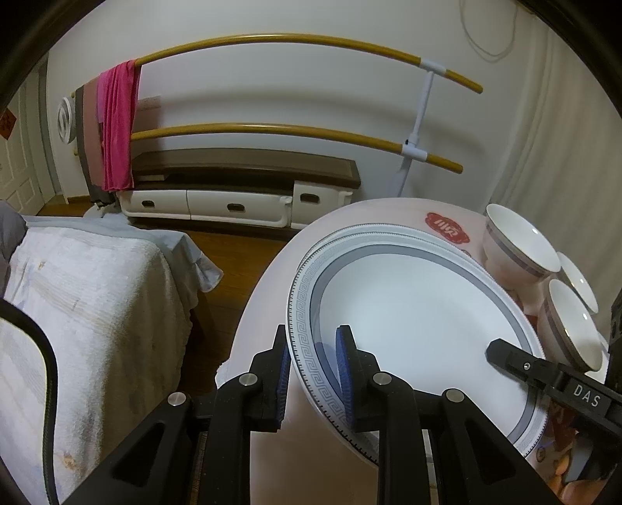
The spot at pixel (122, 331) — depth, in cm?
38.6 cm, roughly.
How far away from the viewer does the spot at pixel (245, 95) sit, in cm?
Roughly 105.0 cm from the viewpoint.
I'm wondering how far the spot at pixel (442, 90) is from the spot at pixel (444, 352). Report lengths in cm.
Straight line: 146.6 cm.
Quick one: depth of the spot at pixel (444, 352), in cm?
Its depth is about 16.3 cm.
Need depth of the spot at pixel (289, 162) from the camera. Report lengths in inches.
I'd say 45.6 in.
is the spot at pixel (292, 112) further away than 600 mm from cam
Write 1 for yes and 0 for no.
1
